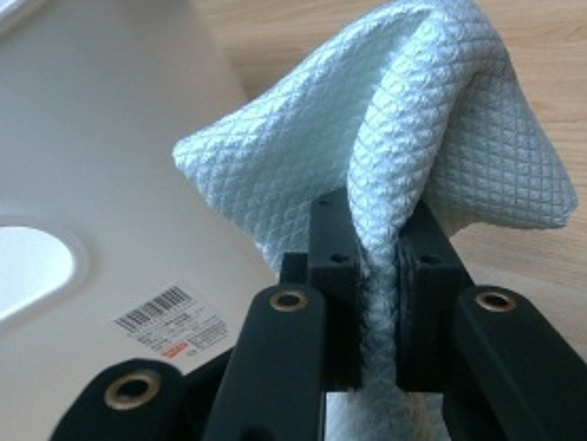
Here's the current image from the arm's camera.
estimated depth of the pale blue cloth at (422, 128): 8.5 cm
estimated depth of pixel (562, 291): 15.7 cm
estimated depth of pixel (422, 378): 8.1 cm
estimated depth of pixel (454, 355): 7.3 cm
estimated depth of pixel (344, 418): 8.5 cm
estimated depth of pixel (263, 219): 10.3 cm
